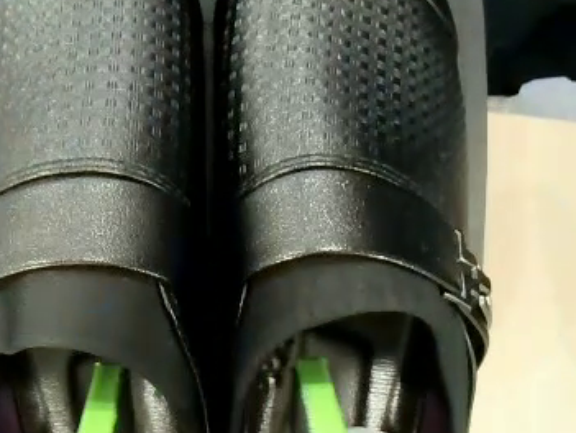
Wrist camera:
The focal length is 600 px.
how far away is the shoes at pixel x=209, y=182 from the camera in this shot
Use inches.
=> 6.2 inches.
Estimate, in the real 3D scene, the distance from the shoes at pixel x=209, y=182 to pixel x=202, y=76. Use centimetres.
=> 3.2 centimetres.
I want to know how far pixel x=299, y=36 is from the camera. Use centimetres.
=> 14.7 centimetres.
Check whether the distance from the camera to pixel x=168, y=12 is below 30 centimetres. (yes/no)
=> Yes.
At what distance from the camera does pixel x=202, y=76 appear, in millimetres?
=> 165 millimetres.
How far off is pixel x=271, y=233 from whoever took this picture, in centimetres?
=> 13.2 centimetres.
